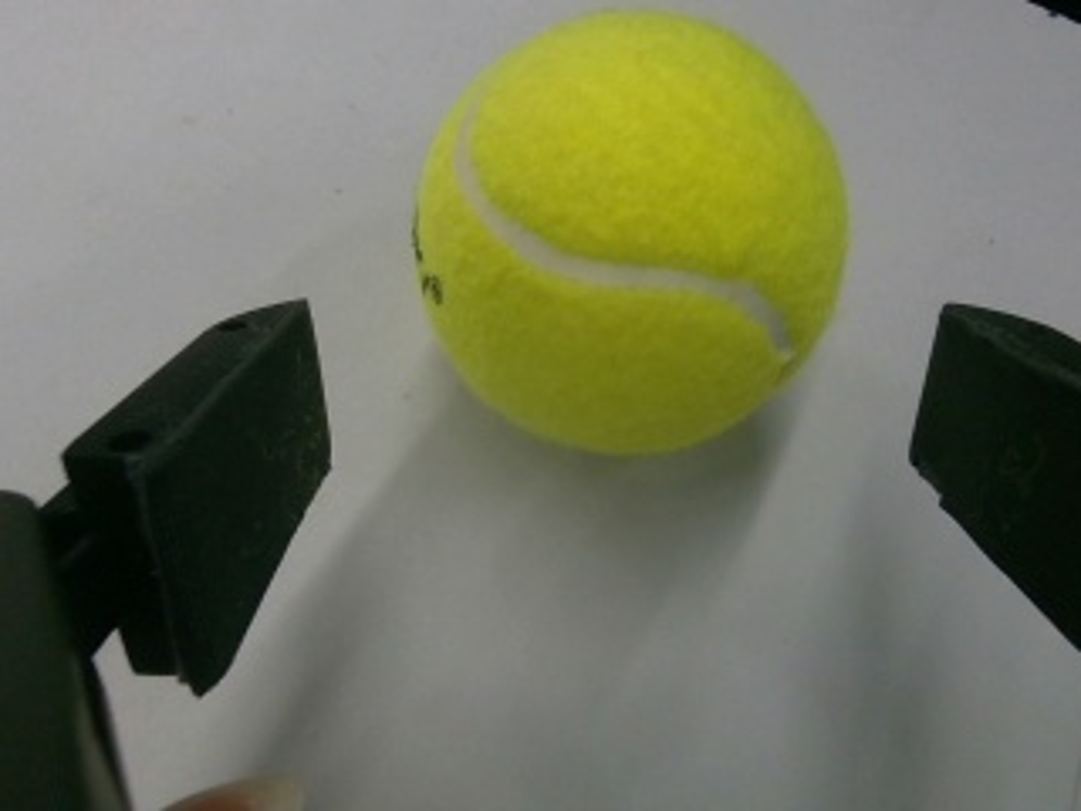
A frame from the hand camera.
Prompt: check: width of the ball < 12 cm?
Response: yes

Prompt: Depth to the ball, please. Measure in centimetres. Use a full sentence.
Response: The distance from the camera to the ball is 8.7 cm.

